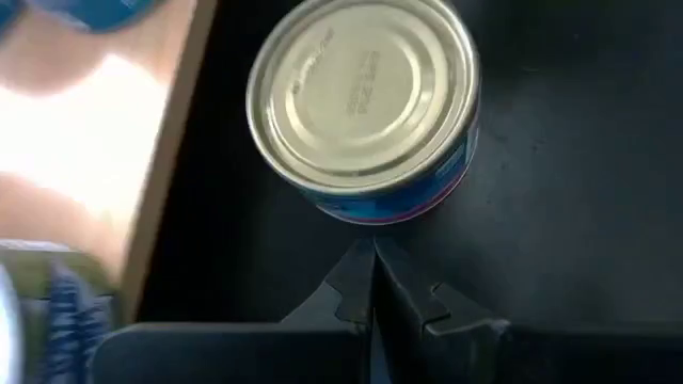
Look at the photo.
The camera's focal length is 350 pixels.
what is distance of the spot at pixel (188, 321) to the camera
15.8 cm.
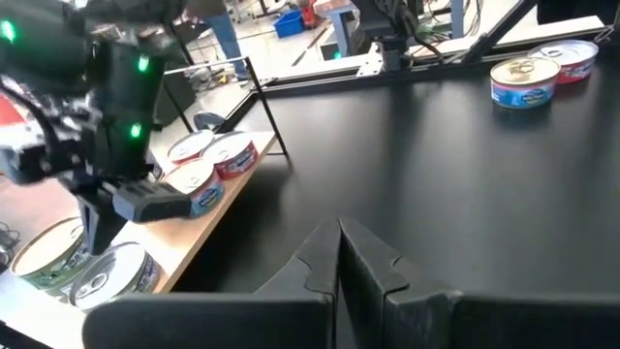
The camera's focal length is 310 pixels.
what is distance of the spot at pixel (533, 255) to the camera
29.4 cm.
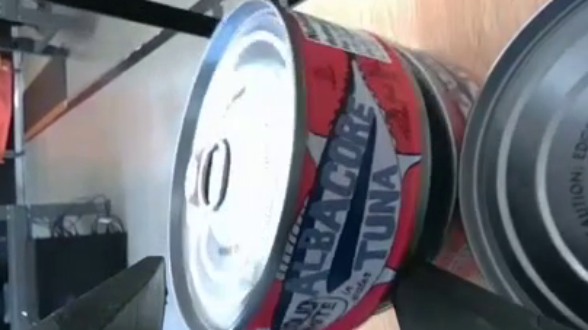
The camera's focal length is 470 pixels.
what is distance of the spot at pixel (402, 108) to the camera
10.3 cm.
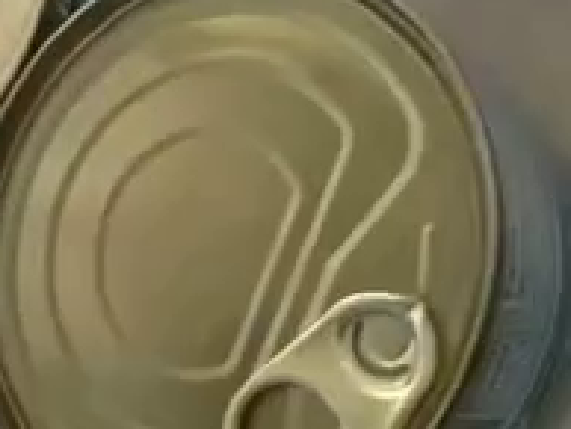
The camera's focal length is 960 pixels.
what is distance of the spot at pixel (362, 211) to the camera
13.1 cm.
